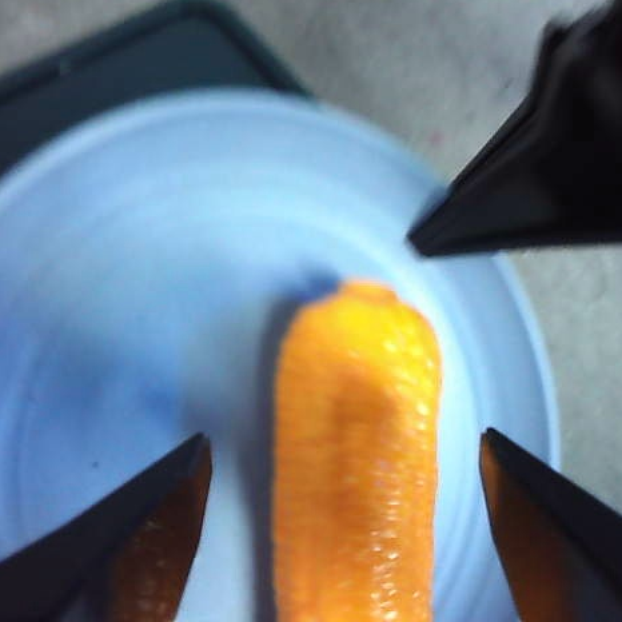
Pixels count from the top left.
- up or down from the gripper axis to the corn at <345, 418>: down
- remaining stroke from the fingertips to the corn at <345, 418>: 2.9 inches
